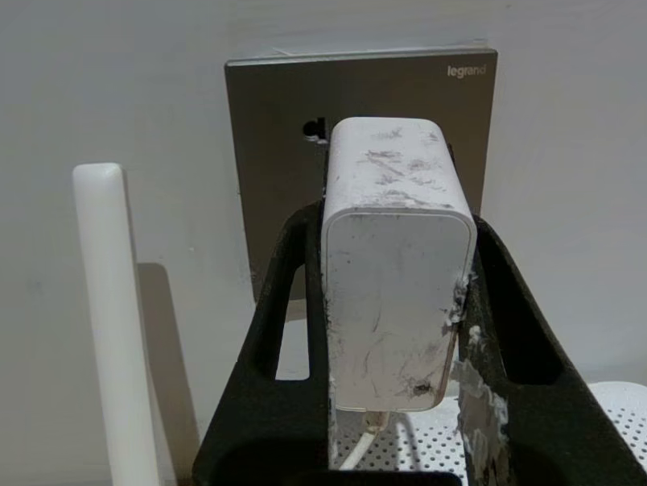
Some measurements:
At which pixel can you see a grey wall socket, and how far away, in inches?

(277, 127), 6.5 inches

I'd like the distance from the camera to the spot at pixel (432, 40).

6.5 inches

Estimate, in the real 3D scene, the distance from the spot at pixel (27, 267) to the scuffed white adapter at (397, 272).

5.8 inches

